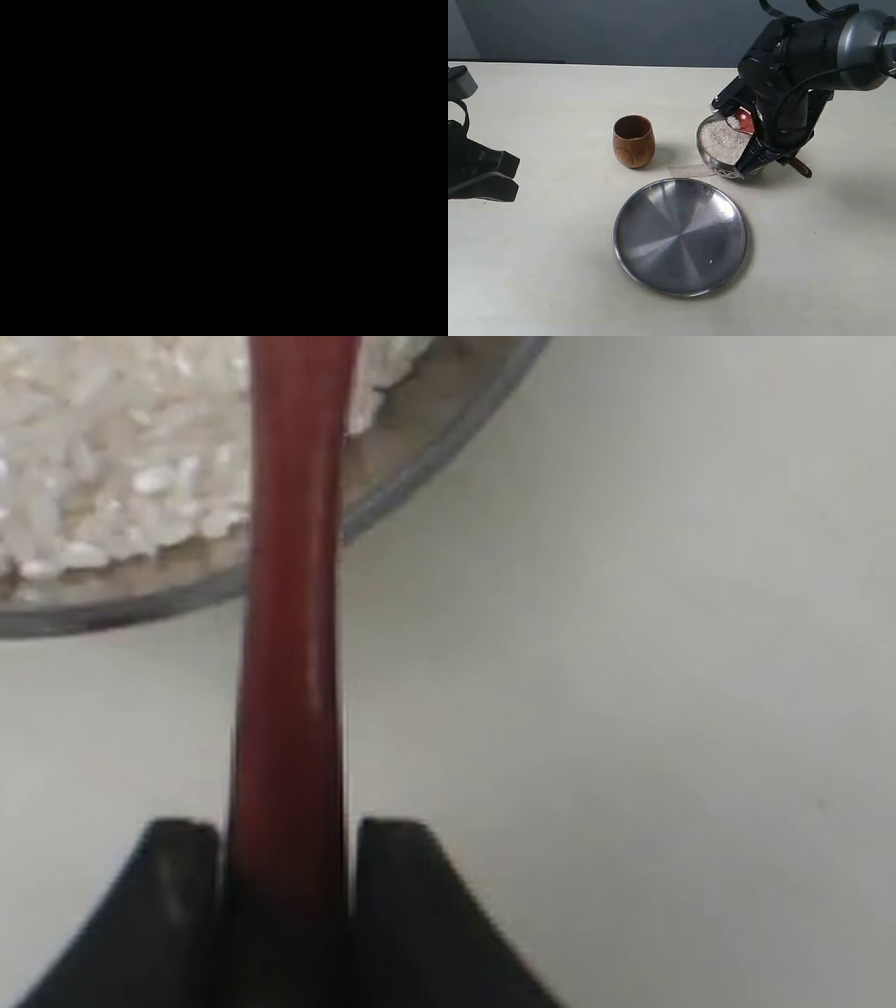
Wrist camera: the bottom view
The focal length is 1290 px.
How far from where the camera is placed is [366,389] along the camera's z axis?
14.8cm

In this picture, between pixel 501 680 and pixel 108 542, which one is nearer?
pixel 108 542

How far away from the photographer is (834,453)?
278 millimetres

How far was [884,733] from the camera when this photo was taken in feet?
1.044

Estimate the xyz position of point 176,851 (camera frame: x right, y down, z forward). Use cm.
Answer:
(-2.2, 1.5, 10.6)

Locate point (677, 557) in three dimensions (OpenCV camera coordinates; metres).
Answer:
(0.045, -0.023, 0.264)

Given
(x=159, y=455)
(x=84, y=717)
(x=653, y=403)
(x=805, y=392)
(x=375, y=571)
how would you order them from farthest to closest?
(x=805, y=392)
(x=653, y=403)
(x=375, y=571)
(x=84, y=717)
(x=159, y=455)

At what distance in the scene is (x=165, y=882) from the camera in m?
0.100

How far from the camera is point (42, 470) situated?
12.8cm

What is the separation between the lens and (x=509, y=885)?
269 millimetres

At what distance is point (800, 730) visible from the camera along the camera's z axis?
302 mm

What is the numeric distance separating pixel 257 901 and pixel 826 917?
0.251m

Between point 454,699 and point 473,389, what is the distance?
0.105 meters

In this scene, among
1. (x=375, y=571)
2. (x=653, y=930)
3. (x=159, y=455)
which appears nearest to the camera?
(x=159, y=455)

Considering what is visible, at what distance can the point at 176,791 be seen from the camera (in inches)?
8.61

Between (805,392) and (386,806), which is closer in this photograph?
(386,806)

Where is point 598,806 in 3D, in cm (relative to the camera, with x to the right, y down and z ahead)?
(3.1, 2.7, 27.5)

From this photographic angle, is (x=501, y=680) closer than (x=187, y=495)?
No

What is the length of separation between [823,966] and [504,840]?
11.2 centimetres

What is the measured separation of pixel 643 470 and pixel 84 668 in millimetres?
114

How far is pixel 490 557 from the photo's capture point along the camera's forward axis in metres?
0.239

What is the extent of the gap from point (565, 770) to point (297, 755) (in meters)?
0.168

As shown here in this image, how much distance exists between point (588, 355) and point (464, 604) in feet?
0.165
